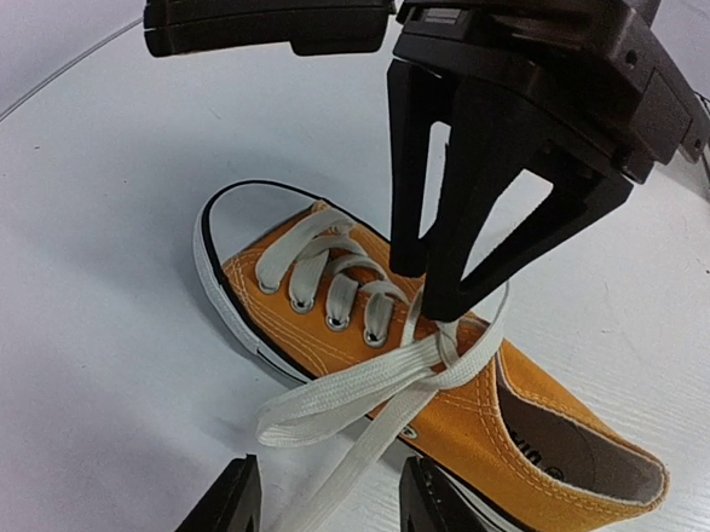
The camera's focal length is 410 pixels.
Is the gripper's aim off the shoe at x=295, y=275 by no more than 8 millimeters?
no
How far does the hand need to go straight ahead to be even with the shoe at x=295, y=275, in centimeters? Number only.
8.8
